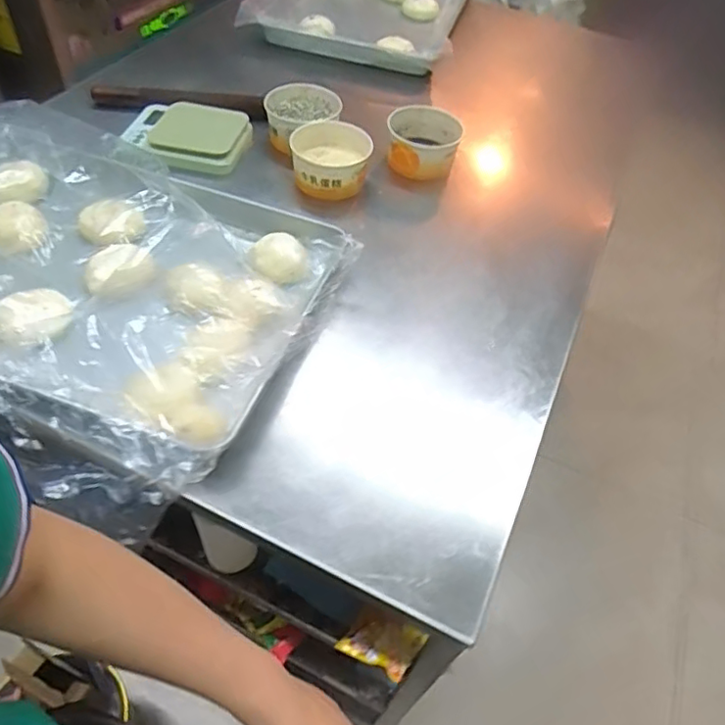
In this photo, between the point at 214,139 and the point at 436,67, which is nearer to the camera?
the point at 214,139

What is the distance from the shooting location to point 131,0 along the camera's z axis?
2136 mm

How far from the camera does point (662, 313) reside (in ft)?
6.70

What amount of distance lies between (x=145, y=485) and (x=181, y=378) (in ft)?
0.39

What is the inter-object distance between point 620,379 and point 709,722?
0.92m

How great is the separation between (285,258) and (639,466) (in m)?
1.30

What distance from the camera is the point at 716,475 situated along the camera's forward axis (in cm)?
170.0

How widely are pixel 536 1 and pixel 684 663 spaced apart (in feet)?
7.53

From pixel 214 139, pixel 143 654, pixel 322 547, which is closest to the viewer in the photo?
pixel 143 654

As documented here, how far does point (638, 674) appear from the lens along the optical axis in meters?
1.28

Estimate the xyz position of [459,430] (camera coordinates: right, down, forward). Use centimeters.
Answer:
(11.6, 8.1, 70.1)

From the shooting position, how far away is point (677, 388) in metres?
1.88

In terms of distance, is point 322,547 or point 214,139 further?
point 214,139

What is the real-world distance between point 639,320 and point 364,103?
4.297 feet

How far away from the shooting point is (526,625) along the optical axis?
4.273 feet

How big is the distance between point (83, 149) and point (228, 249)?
325 mm

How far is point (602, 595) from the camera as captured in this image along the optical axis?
4.496 ft

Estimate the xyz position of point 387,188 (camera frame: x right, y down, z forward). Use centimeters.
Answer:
(4.3, -29.9, 101.1)

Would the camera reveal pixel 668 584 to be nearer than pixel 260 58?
No

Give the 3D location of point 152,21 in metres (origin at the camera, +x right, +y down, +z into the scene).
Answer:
(-0.825, -1.341, 2.311)

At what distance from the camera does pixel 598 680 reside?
1.26 metres

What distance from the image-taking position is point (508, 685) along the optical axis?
1.26 m

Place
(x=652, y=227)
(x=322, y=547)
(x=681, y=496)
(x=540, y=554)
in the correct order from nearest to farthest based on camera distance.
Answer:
(x=322, y=547), (x=540, y=554), (x=681, y=496), (x=652, y=227)
